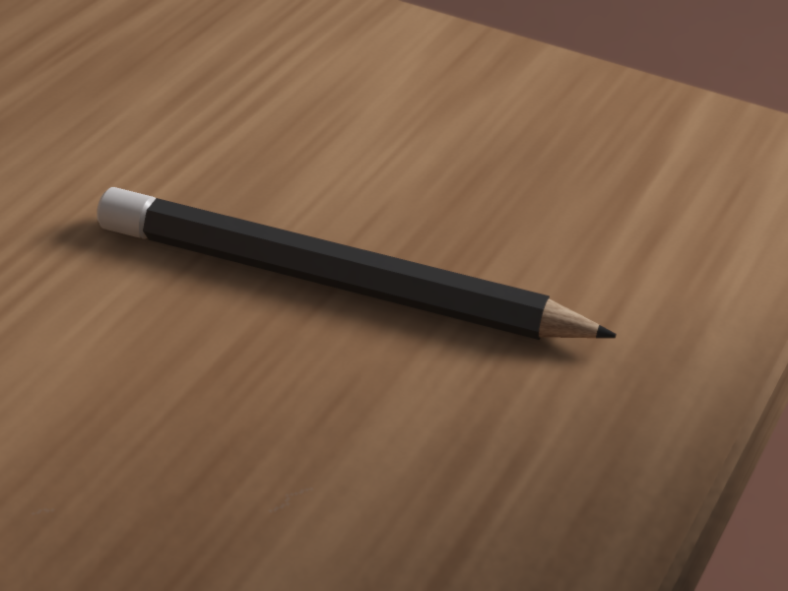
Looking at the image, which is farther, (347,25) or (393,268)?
(347,25)

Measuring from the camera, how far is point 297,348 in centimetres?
33.8

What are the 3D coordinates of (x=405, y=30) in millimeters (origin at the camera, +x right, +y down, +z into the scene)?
(3, -76, 447)

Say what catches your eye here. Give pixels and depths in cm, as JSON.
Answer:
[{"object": "pencil", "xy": [343, 267], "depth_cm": 34.8}]

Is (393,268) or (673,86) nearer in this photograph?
(393,268)

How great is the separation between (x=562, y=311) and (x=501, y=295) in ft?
0.045

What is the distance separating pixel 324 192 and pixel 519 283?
57mm

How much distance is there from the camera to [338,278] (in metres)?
0.348

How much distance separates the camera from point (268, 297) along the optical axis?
13.80 inches

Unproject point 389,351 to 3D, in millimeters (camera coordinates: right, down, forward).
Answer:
(-1, 12, 338)

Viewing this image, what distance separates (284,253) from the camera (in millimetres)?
351

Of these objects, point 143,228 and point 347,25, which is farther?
point 347,25

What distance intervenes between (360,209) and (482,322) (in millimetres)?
52

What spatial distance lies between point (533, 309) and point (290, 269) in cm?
5.6

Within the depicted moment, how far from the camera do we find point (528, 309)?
0.337 metres

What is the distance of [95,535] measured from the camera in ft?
0.964

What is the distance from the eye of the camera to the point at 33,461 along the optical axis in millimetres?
308

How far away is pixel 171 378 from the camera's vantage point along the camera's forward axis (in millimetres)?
328
